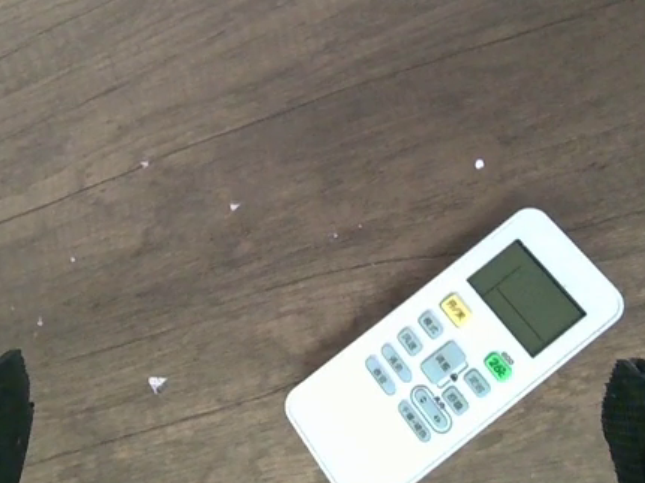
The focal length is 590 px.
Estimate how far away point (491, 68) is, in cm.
27.8
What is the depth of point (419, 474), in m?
0.214
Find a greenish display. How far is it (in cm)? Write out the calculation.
Position in the image: (518, 289)
Edge pixels: (494, 259), (559, 335)
Apparent size = sqrt((559 - 494)^2 + (335 - 259)^2) = 100 px
Actual size ≈ 3.7 cm
Distance = focal length * actual size / apparent size = 590 * 3.7 / 100 = 21.8 cm
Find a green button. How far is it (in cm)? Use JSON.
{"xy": [494, 361], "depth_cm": 22.1}
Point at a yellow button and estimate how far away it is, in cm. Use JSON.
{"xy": [455, 308], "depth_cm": 22.9}
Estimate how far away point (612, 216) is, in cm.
24.7
